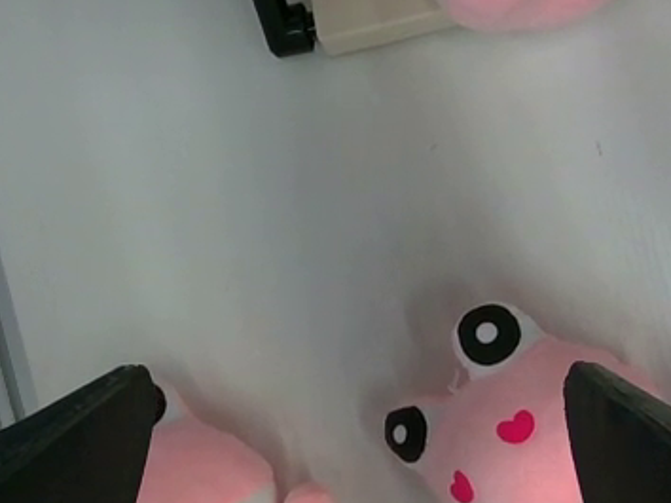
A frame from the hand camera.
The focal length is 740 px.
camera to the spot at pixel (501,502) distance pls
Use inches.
I'd estimate 12.1 in.

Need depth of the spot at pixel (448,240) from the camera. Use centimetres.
Maybe 39.9 cm.

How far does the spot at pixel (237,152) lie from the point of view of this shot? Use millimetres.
About 426 mm from the camera.

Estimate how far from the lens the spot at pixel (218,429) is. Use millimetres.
Somewhere near 383 mm.

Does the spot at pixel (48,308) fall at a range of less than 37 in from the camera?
Yes

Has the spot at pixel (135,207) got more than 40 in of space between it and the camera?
No

